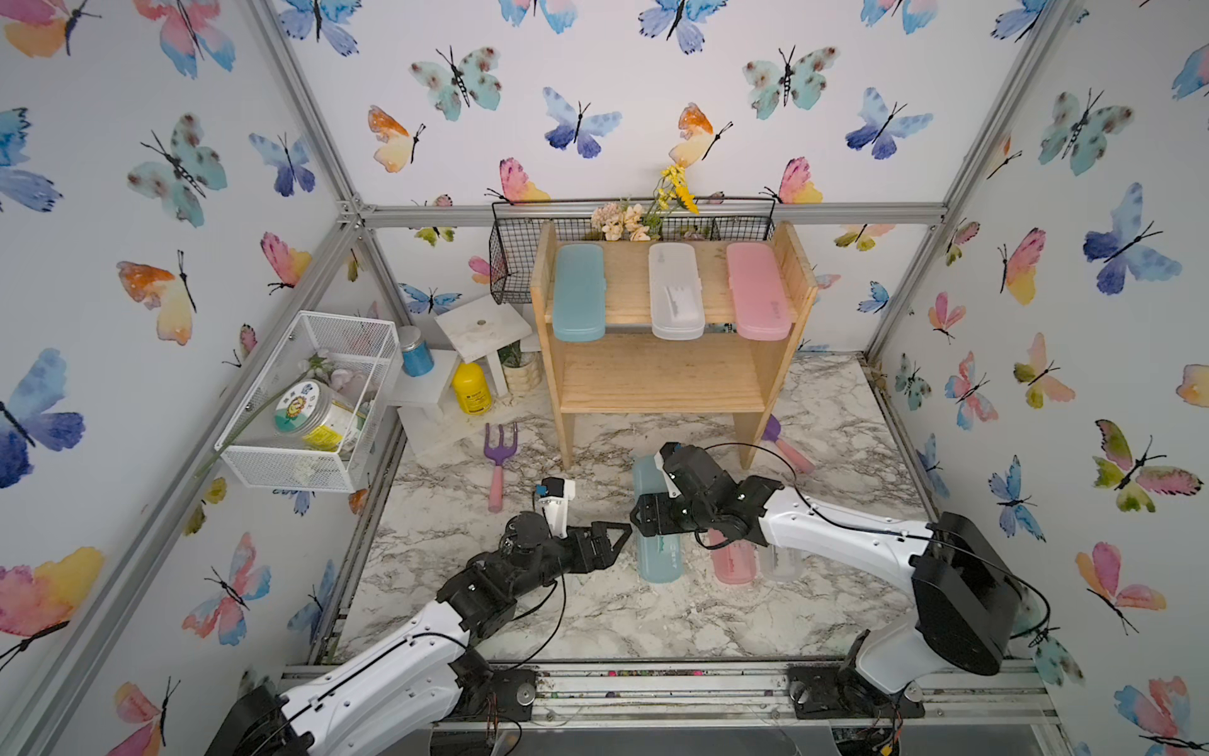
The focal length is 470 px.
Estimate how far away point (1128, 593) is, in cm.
62.5
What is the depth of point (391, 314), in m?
1.120
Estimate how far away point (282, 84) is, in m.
0.766
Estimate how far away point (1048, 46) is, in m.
0.730
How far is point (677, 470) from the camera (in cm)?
66.6
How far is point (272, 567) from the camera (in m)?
0.756
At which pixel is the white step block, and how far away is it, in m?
(431, 424), 1.080 m
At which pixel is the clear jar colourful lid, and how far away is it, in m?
(305, 406), 0.642 m
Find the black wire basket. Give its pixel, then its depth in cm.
(512, 240), 97.8 cm
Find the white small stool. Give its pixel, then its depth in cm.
(480, 327), 97.0 cm
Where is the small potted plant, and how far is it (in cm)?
(521, 368), 108.7 cm
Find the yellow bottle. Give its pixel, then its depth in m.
(473, 392), 1.037 m
